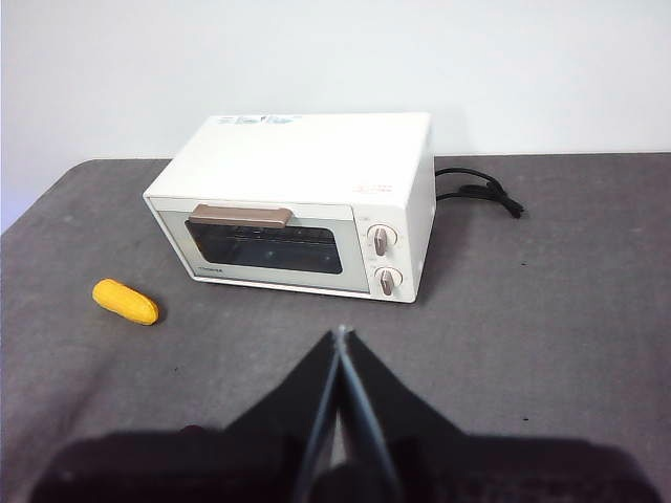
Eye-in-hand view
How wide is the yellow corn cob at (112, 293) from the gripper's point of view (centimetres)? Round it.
roughly 4 cm
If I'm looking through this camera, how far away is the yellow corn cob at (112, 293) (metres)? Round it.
Roughly 0.74 m from the viewpoint.
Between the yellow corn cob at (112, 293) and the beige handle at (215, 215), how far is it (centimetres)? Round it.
Roughly 27 cm in a straight line.
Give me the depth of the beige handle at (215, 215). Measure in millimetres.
Around 603 mm.
